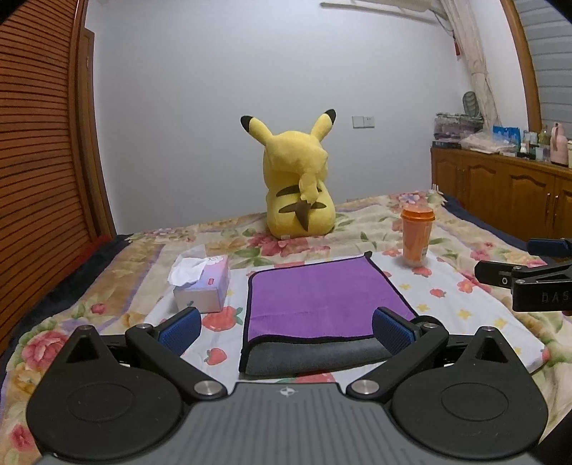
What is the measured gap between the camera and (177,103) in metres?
1.483

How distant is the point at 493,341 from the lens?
0.235 feet

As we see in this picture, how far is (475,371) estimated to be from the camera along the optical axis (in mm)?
56

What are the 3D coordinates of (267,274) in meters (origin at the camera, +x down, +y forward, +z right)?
(0.060, 0.602, -0.048)

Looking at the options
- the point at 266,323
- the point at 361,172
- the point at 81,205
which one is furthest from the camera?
the point at 361,172

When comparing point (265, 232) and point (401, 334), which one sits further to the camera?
point (265, 232)

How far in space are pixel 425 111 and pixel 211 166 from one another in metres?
1.658

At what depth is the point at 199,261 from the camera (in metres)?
0.544

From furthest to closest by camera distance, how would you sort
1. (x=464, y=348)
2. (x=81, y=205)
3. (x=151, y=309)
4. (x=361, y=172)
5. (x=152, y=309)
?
(x=361, y=172), (x=81, y=205), (x=151, y=309), (x=152, y=309), (x=464, y=348)

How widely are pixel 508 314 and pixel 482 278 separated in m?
0.313

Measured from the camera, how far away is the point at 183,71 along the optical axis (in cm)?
140.2

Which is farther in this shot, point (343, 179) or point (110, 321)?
point (343, 179)

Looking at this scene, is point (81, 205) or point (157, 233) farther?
point (157, 233)

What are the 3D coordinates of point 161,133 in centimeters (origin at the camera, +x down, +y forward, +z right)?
(-77.7, 154.4, -87.1)

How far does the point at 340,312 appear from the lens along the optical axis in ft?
1.455

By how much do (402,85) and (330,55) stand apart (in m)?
0.577

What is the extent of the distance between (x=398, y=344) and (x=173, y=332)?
10.1 cm

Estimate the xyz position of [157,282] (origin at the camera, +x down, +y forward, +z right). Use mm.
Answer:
(89, 636, -344)

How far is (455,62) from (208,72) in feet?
6.516

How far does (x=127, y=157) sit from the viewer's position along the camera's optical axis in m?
1.562

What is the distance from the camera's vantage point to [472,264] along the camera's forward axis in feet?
1.839

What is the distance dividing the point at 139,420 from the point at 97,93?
2.239 m

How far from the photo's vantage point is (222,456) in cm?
3.7
